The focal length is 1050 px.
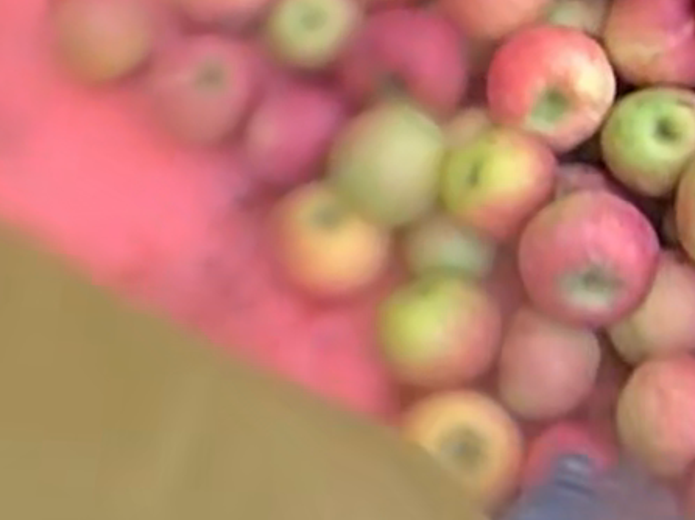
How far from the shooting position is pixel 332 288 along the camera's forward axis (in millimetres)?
672

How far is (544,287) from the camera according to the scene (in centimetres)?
58.7

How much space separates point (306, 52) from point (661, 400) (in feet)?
1.061

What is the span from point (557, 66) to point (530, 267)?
0.125 metres

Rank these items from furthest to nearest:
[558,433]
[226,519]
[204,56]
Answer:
[204,56]
[558,433]
[226,519]

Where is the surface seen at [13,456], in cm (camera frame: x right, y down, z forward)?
(-6.9, 4.1, 21.8)

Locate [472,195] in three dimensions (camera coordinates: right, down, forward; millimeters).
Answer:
(73, -38, 615)

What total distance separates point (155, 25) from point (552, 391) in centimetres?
35.0

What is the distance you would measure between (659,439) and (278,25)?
0.363 metres

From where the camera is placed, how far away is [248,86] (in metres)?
0.688

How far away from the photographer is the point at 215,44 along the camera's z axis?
0.694 m

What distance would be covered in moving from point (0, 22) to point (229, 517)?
1.955 ft

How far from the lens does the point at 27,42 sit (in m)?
0.758

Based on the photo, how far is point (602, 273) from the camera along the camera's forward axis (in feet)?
1.896

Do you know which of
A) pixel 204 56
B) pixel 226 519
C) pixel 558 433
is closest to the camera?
pixel 226 519

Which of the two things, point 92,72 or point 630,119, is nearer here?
point 630,119

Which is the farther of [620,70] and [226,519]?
[620,70]

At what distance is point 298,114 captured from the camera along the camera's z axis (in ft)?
2.225

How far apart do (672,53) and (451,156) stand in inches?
5.65

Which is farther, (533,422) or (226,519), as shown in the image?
(533,422)

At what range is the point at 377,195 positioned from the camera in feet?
2.120

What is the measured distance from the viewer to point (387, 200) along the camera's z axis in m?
0.646

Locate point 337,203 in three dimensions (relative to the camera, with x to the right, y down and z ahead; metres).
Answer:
(-0.006, -0.036, 0.658)
